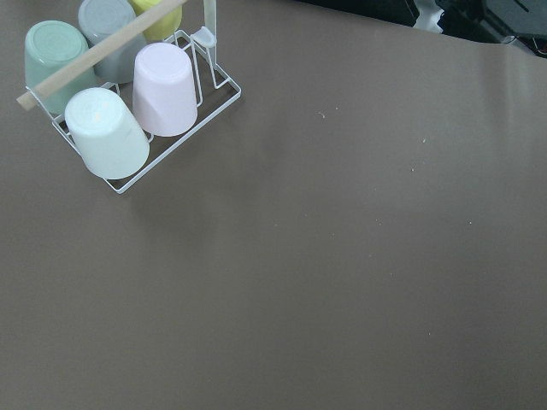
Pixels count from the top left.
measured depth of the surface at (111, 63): 46 centimeters.
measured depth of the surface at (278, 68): 62 centimeters.
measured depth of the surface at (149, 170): 55 centimeters.
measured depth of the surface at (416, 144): 62 centimeters.
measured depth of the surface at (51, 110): 44 centimeters.
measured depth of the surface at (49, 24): 40 centimeters.
